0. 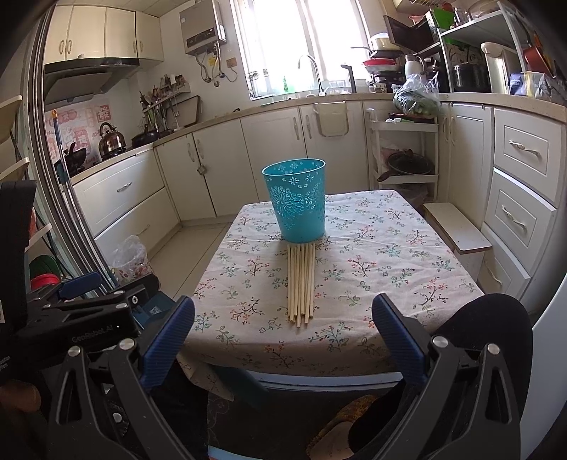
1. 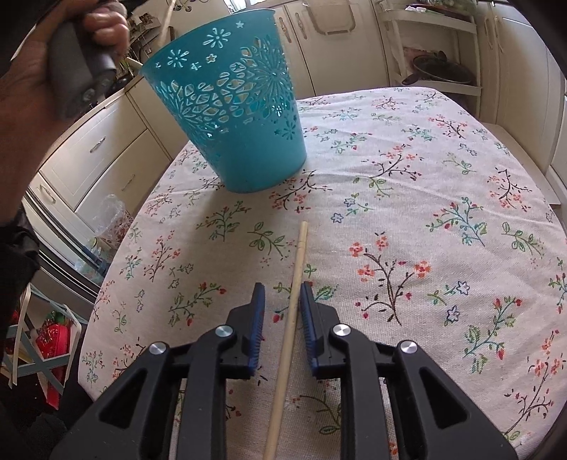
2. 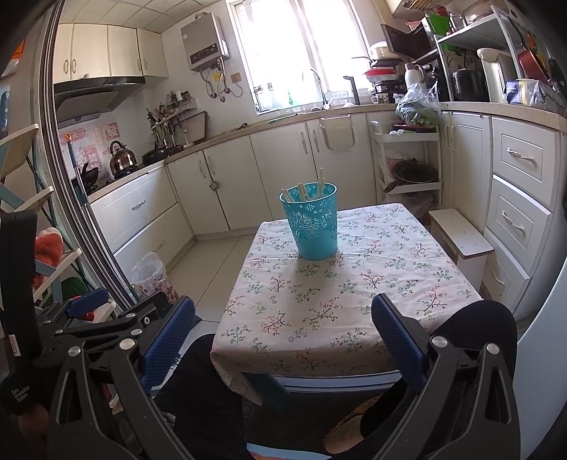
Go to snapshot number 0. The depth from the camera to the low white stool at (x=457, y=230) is 25.0 inches.
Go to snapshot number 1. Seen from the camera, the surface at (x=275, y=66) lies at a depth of 5.1 inches.
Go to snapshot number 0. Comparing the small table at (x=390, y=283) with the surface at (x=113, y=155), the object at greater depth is the surface at (x=113, y=155).
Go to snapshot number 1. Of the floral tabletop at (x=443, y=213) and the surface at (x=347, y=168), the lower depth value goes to the floral tabletop at (x=443, y=213).
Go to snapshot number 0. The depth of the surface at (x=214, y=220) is 64.4 inches.
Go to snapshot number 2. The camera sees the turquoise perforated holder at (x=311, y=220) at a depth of 18.3 inches.
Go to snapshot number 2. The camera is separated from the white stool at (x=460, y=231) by 27.1 inches.
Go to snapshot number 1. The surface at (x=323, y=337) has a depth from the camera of 3.0 inches.
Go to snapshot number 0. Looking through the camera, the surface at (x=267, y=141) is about 49.1 inches away.
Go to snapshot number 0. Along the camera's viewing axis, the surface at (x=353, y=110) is 41.1 inches out.
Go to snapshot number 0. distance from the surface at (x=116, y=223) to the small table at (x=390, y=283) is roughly 56.3 inches
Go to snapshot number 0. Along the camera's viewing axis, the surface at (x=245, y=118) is 46.6 inches out.
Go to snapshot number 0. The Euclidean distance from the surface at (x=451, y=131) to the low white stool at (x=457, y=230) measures 18.6 inches.
